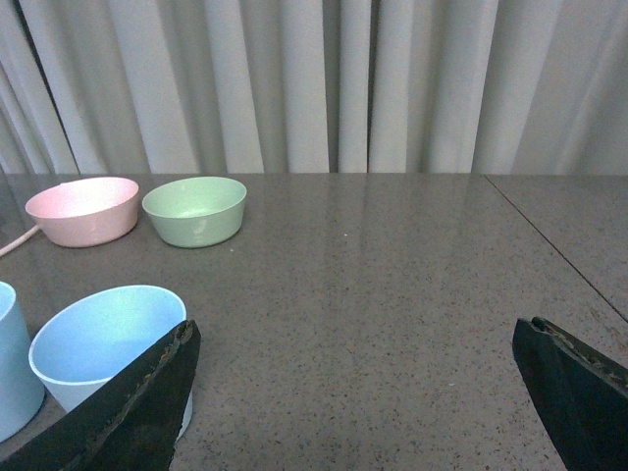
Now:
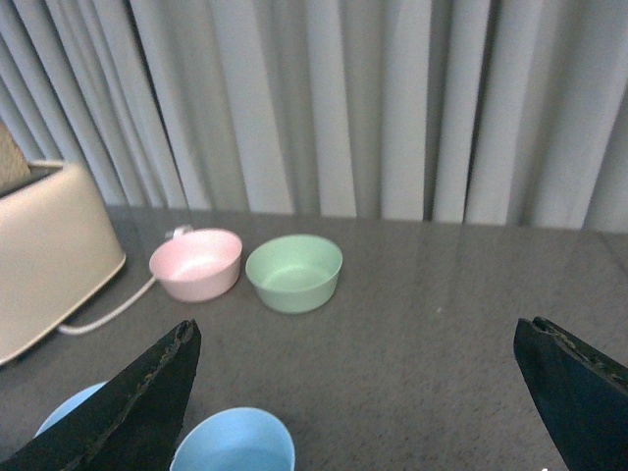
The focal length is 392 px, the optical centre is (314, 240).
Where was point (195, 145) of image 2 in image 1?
[84, 100]
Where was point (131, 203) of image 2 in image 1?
[8, 172]
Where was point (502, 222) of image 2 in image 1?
[403, 170]
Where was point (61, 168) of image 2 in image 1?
out of view
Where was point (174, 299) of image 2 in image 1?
[58, 246]
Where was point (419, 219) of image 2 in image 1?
[326, 171]
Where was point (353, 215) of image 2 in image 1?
[261, 172]
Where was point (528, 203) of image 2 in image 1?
[423, 153]
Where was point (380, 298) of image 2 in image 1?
[287, 230]
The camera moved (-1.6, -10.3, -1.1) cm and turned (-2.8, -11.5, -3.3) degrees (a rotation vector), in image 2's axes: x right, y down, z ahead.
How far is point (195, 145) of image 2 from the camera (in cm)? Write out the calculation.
Match in image 1: (84, 100)
Lens distortion: small
Corrected for the turn = (84, 100) rotated by (2.8, 11.5, 3.3) degrees = (185, 81)
Shift in y = 81 − 145 = -64 px
Pixels from centre = 81 − 240 = -159 px
Depth = (focal length × move down − pixels from centre × move ahead) / shift = (392 × (-10.3) − (-159) × (-1.1)) / (-64) = (-4037.6 − 174.9) / (-64) = -4212.5 / (-64) = 65.8 cm
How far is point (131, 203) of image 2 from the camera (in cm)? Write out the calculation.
Match in image 1: (8, 172)
Lens distortion: small
Corrected for the turn = (8, 172) rotated by (2.8, 11.5, 3.3) degrees = (121, 148)
Shift in y = 148 − 203 = -55 px
Pixels from centre = 148 − 240 = -92 px
Depth = (focal length × move down − pixels from centre × move ahead) / shift = (392 × (-10.3) − (-92) × (-1.1)) / (-55) = (-4037.6 − 101.2) / (-55) = -4138.8 / (-55) = 75.3 cm
